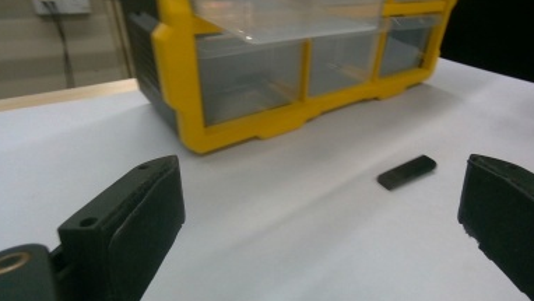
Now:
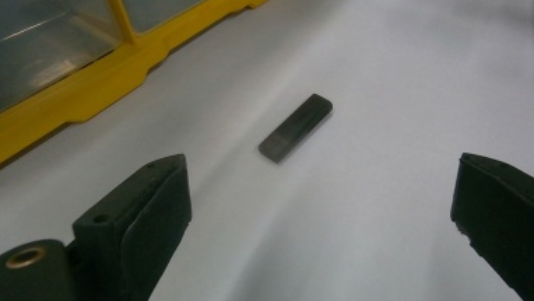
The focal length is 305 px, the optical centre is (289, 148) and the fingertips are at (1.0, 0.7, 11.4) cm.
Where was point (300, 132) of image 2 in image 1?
[410, 174]
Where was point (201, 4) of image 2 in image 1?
[348, 89]
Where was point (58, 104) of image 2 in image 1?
[254, 124]
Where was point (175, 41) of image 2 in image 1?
[326, 107]
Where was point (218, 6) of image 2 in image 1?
[357, 92]
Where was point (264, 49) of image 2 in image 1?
[385, 124]
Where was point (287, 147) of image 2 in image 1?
[399, 181]
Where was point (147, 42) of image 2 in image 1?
[311, 103]
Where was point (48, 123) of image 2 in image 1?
[246, 133]
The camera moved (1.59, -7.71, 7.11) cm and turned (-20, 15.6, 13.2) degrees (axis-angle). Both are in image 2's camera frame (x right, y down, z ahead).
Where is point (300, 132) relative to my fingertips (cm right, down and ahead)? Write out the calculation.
Match in image 1: (410, 174)
Lens distortion: small
Without the rotation = (410, 174) rotated by (20, -15.6, -13.2) degrees = (315, 49)
Parallax in y = 49 − 132 = -83 px
Pixels from centre = 49 − 148 = -99 px
Depth = (focal length × move down − pixels from centre × move ahead) / parallax = (305 × (-7.71) − (-99) × 7.11) / (-83) = (-2351.55 − (-703.89)) / (-83) = -1647.66 / (-83) = 19.9 cm
Right of the camera = (x − centre x) × depth / focal length = (300 − 289) × 19.9 / 305 = 0.7 cm
Down from the camera = (y − centre y) × depth / focal length = (132 − 148) × 19.9 / 305 = -1.0 cm
Offset = (right, down, depth) − fingertips = (0.7, -1.0, 19.9) − (1.0, 0.7, 11.4) = (-0.3, -1.7, 8.5) cm
Between the fingers? no
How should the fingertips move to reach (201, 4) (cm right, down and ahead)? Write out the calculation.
Match in image 1: (348, 89)
Lens distortion: small
Without the rotation = (348, 89) rotated by (20, -15.6, -13.2) degrees = (236, -37)
Parallax in y = -37 − 4 = -41 px
Pixels from centre = -37 − 148 = -185 px
Depth = (focal length × move down − pixels from centre × move ahead) / parallax = (305 × (-7.71) − (-185) × 7.11) / (-41) = (-2351.55 − (-1315.35)) / (-41) = -1036.2 / (-41) = 25.3 cm
Right of the camera = (x − centre x) × depth / focal length = (201 − 289) × 25.3 / 305 = -7.3 cm
Down from the camera = (y − centre y) × depth / focal length = (4 − 148) × 25.3 / 305 = -11.9 cm
Offset = (right, down, depth) − fingertips = (-7.3, -11.9, 25.3) − (1.0, 0.7, 11.4) = (-8.3, -12.6, 13.9) cm
Between the fingers? no
